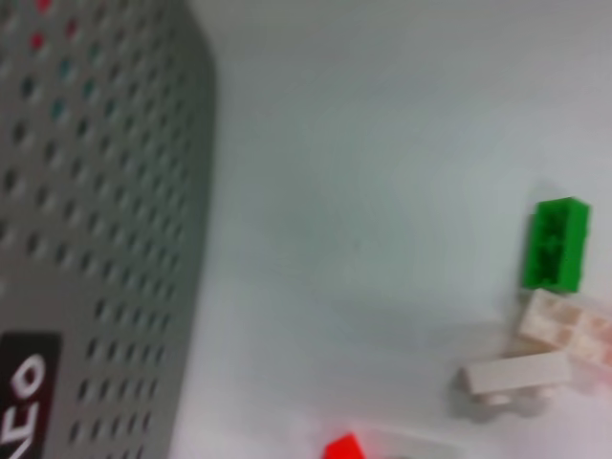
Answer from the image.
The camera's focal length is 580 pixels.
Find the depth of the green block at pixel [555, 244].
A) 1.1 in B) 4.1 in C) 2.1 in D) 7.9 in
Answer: D) 7.9 in
